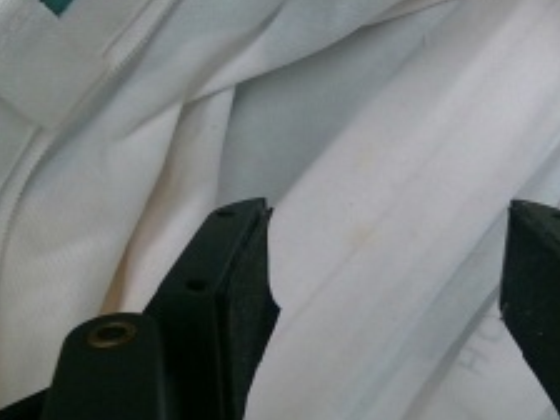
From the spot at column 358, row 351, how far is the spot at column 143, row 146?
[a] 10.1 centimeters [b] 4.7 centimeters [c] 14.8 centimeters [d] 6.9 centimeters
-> a
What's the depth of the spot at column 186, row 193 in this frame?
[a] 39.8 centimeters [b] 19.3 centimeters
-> b
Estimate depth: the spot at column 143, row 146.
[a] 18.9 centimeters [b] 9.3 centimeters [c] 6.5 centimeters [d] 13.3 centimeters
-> a
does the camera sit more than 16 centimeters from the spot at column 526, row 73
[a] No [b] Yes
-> b
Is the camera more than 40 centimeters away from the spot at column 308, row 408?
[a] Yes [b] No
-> b
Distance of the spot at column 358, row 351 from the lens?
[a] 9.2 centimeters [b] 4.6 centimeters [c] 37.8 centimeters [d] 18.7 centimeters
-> d
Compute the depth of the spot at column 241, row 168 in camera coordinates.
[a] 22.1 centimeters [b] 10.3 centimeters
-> a
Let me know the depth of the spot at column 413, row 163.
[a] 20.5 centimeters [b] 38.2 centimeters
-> a
